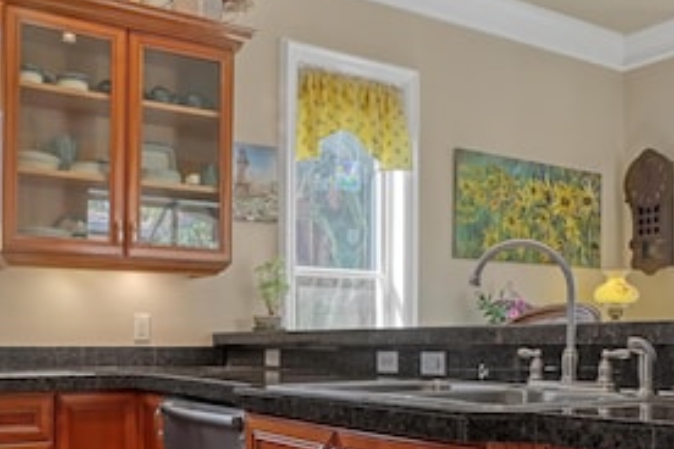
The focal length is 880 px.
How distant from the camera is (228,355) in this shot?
3750 mm

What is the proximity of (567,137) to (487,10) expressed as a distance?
0.88 meters

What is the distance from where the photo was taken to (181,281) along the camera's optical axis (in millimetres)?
3721

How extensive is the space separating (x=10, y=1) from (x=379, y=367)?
1783 mm

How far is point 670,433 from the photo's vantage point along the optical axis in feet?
3.84

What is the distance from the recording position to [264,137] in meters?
4.03

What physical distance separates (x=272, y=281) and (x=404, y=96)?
1.27 metres

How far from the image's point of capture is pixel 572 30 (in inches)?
206

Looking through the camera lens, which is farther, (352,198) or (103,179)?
(352,198)

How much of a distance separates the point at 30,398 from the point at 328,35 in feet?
7.63

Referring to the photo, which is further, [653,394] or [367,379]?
[367,379]

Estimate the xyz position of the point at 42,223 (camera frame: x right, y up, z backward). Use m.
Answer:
(-1.05, 0.00, -3.23)

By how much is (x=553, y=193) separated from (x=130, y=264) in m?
2.66

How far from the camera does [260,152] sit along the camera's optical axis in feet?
13.1

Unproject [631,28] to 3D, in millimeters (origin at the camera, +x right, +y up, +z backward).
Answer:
(1740, 1144, -5321)

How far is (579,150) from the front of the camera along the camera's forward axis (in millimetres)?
5245

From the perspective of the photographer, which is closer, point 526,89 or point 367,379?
point 367,379

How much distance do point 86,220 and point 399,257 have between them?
1.69 meters

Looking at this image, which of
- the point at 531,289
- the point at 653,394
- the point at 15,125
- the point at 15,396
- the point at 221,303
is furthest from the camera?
the point at 531,289

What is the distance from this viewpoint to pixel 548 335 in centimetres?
218

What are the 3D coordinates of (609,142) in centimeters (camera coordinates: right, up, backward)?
(165, 49, -539)

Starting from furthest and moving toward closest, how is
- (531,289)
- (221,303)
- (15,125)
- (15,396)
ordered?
(531,289), (221,303), (15,125), (15,396)

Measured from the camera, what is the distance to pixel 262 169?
3.99 meters
